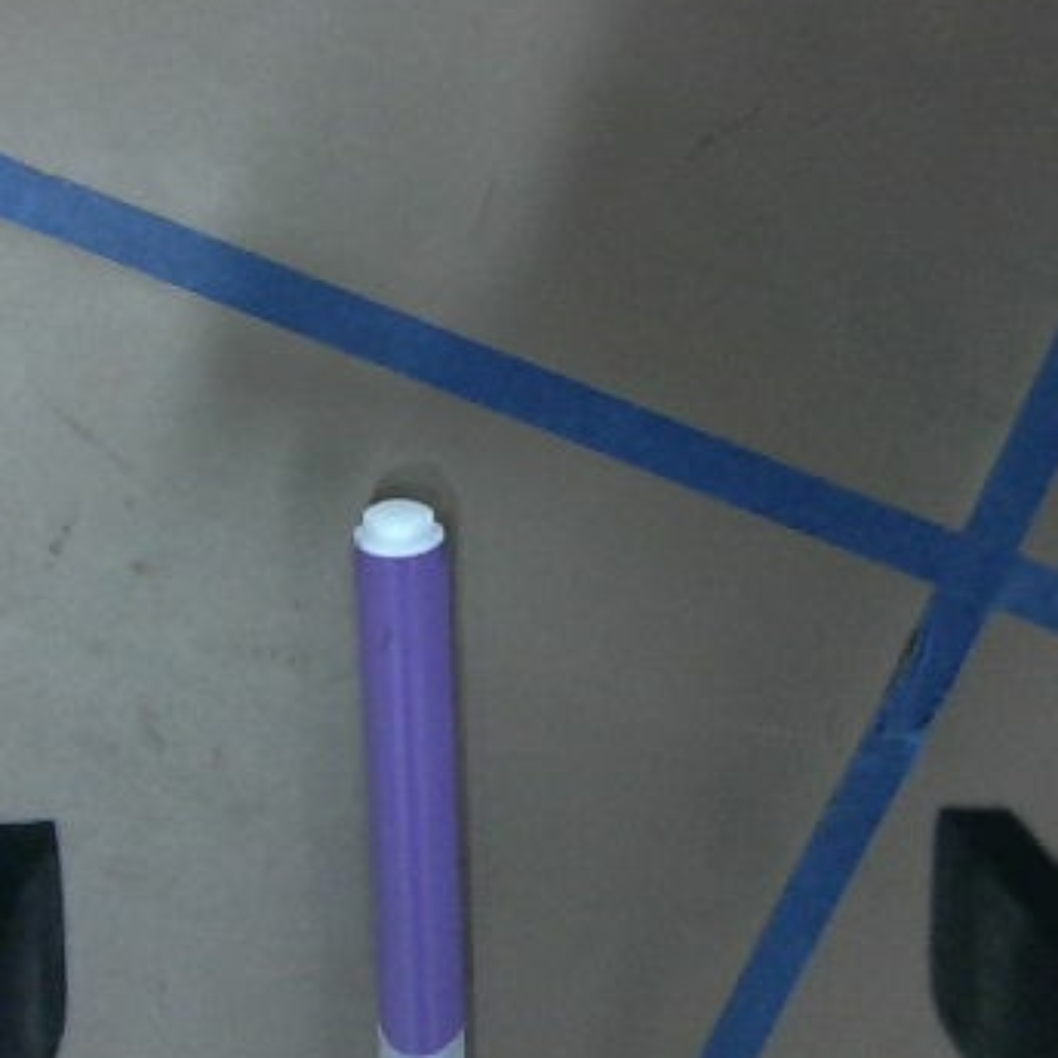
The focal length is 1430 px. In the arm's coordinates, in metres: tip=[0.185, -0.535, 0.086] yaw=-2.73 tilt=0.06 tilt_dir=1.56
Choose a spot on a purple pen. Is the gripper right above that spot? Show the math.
Purple pen: pixel (401, 536)
Going straight down, the gripper lands at: (464, 585)
Gap right in the image ≈ -0.011 m
Gap up in the image ≈ 0.012 m
Image right, in the arm's axes = (cos(yaw), sin(yaw)) = (cos(-2.73), sin(-2.73)) = (-0.916, -0.400)
Image up, in the arm's axes = (-sin(yaw), cos(yaw)) = (0.400, -0.916)
Move = gap right × image right + gap up × image up = -0.011 × (-0.916, -0.400) + 0.012 × (0.400, -0.916) = (0.015, -0.007) m
Target = tip + move = (0.185, -0.535) + (0.015, -0.007) = (0.200, -0.542) m
Distance to move = √(0.015² + (-0.007)²) = 0.017 m
Lined up (within 0.02 m)? 0.017 < 0.02, so yes
